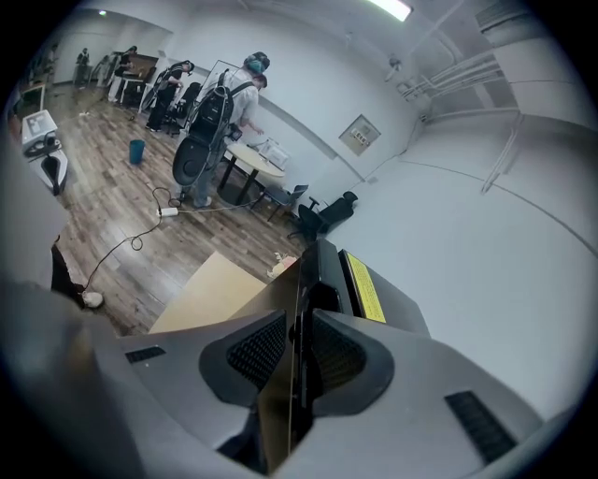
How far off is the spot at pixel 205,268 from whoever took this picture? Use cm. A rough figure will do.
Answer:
Maybe 49 cm.
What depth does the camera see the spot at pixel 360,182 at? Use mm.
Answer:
Approximately 2339 mm.
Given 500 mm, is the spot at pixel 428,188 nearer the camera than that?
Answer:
No
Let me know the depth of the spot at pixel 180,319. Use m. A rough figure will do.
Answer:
Looks like 0.33 m.
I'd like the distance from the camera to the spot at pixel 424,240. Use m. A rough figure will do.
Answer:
0.84 m or so.
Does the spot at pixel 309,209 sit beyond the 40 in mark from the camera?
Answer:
Yes
